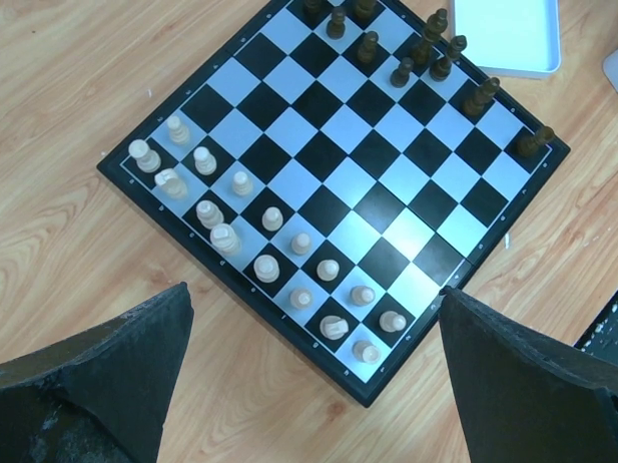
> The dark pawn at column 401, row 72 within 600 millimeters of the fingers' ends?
yes
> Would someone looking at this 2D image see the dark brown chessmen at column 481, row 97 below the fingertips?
No.
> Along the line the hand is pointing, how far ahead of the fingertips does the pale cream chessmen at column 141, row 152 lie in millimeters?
About 164 millimeters, forward only.
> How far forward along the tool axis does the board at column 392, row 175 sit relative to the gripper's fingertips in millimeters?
188 millimeters or so.
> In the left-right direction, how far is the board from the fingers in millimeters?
It comes to 61 millimeters right.
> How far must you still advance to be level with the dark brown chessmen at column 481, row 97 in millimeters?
Approx. 231 millimeters.
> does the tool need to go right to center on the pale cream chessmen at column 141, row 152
no
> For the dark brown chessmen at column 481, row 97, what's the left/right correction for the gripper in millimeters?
Around 131 millimeters right.
